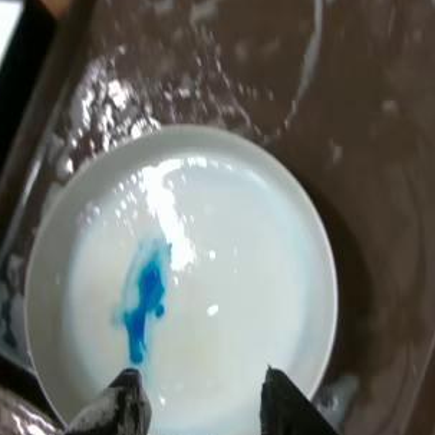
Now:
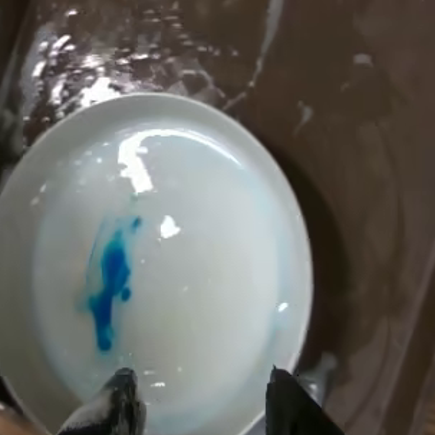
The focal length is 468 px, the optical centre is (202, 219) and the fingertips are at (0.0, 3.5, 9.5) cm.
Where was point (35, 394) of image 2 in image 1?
[67, 401]
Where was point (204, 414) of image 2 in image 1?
[228, 428]
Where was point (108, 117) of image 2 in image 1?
[151, 146]
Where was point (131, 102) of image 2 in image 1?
[173, 134]
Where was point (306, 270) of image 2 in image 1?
[332, 296]
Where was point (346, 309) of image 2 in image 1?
[369, 333]
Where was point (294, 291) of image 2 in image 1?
[320, 314]
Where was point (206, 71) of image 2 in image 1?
[243, 108]
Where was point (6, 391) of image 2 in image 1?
[37, 398]
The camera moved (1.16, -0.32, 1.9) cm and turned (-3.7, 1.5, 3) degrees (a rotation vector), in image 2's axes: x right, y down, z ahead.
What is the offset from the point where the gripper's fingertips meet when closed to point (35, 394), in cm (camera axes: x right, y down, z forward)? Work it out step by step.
Same point in image 1: (67, 401)
Lens distortion: small
With the camera's turn undone = (67, 401) rotated by (3.7, -1.5, -3) degrees = (66, 375)
Disparity in x = 66 − 35 = 31 px
Pixels from centre = 66 − 202 = -136 px
Depth = (focal length × move right − pixels from centre × move ahead) ÷ disparity = (468 × 1.16 − (-136) × 1.9) ÷ 31 = (542.88 − (-258.4)) ÷ 31 = 801.28 ÷ 31 = 25.8 cm
Right of the camera = (x − centre x) × depth ÷ focal length = (35 − 202) × 25.8 ÷ 468 = -9.2 cm
Down from the camera = (y − centre y) × depth ÷ focal length = (394 − 219) × 25.8 ÷ 468 = 9.6 cm
From the fingertips = (right, down, depth) − fingertips = (-9.2, 9.6, 25.8) − (0.0, 3.5, 9.5) = (-9.2, 6.1, 16.3) cm
Between the fingers? no
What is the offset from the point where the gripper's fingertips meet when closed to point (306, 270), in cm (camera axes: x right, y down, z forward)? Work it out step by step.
Same point in image 1: (332, 296)
Lens distortion: small
With the camera's turn undone = (332, 296) rotated by (3.7, -1.5, -3) degrees = (321, 258)
Disparity in x = 321 − 306 = 15 px
Pixels from centre = 321 − 202 = 119 px
Depth = (focal length × move right − pixels from centre × move ahead) ÷ disparity = (468 × 1.16 − 119 × 1.9) ÷ 15 = (542.88 − 226.1) ÷ 15 = 316.78 ÷ 15 = 21.1 cm
Right of the camera = (x − centre x) × depth ÷ focal length = (306 − 202) × 21.1 ÷ 468 = 4.7 cm
Down from the camera = (y − centre y) × depth ÷ focal length = (270 − 219) × 21.1 ÷ 468 = 2.3 cm
From the fingertips = (right, down, depth) − fingertips = (4.7, 2.3, 21.1) − (0.0, 3.5, 9.5) = (4.7, -1.2, 11.6) cm
Between the fingers? no
